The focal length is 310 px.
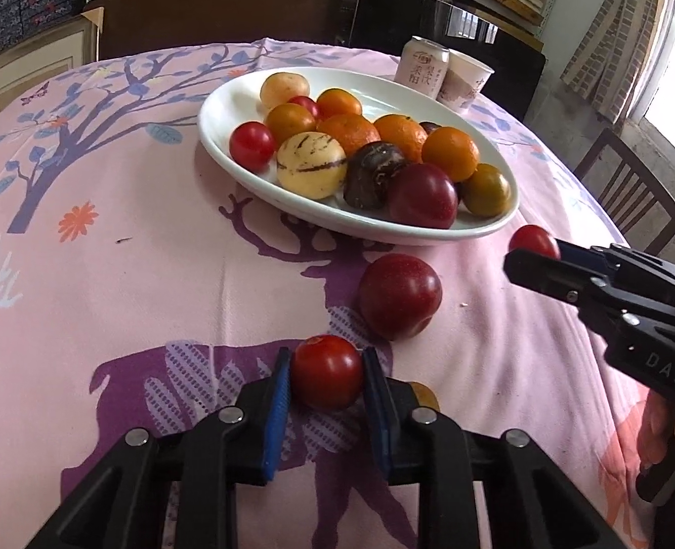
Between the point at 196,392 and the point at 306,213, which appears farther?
the point at 306,213

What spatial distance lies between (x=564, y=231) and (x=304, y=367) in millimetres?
296

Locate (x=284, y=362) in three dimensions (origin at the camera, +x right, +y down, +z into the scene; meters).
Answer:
(-0.019, 0.033, 0.111)

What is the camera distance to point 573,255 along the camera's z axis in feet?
0.434

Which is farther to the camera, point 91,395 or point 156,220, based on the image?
point 156,220

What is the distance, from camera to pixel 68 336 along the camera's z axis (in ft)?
0.351

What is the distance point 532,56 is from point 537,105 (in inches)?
11.60

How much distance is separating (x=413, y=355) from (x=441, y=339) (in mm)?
20

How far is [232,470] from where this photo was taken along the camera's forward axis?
62mm

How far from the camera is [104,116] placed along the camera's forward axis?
0.715 ft

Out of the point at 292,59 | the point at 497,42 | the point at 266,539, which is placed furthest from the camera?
the point at 497,42

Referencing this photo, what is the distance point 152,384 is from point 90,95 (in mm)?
369

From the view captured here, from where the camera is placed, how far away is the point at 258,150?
0.560 ft

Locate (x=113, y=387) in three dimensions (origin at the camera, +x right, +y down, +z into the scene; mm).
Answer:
(-97, 49, 103)

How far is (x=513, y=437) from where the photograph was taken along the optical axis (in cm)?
6.5

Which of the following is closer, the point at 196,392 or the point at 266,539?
the point at 266,539

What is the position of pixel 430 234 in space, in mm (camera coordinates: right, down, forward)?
(45, -20, 145)

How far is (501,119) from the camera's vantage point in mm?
403

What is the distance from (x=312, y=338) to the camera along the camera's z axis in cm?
11.6

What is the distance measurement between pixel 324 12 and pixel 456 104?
808 mm

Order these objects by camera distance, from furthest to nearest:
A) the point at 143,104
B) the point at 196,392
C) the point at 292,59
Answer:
the point at 292,59 > the point at 143,104 > the point at 196,392

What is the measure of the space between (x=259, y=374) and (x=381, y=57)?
23.01 inches

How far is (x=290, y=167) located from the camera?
0.520 ft
